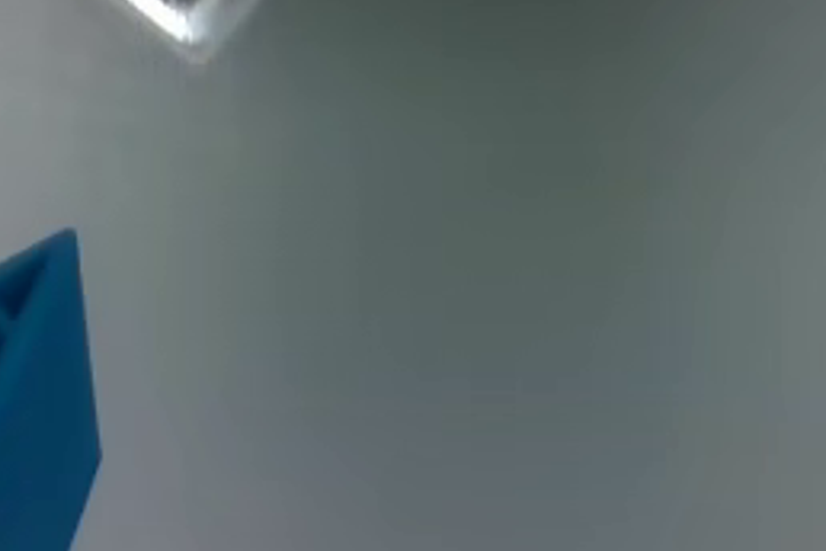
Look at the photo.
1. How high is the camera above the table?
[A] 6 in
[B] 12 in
[B] 12 in
